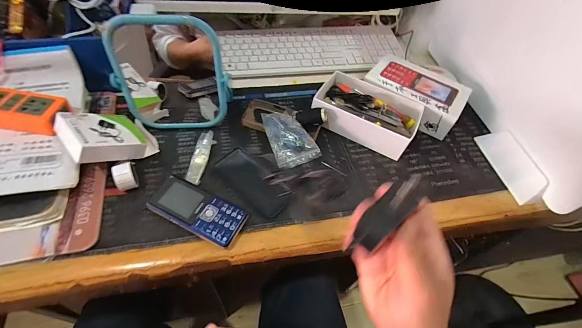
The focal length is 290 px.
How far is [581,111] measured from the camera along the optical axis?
405 mm

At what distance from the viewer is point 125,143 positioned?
396 millimetres

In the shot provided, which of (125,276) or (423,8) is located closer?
(125,276)

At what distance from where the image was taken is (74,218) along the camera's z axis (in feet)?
1.187

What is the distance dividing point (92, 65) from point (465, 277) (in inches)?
52.15

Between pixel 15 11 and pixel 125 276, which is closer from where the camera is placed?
pixel 125 276

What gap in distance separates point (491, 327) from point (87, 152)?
51.84 inches

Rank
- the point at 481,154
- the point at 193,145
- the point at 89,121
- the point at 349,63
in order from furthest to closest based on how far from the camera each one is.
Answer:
the point at 349,63, the point at 481,154, the point at 193,145, the point at 89,121

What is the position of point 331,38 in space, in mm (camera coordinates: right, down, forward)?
(90, -279, 644)

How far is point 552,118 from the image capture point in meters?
0.441

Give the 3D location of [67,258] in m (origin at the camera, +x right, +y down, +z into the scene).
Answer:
(-0.272, 0.115, 0.340)

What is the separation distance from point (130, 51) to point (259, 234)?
1.729m

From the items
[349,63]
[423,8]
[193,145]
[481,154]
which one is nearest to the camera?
[193,145]

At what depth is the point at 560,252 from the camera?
48.98 inches

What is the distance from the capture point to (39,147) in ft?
1.235

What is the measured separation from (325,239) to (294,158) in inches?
5.29

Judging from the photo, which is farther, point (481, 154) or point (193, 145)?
point (481, 154)

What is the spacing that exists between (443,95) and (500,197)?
0.190 metres

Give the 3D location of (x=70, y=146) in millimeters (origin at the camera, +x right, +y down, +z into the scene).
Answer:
(-288, -23, 366)

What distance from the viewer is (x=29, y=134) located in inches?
15.14

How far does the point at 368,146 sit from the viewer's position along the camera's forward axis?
0.486 metres

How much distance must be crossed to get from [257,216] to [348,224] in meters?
0.126

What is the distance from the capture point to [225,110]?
463 millimetres
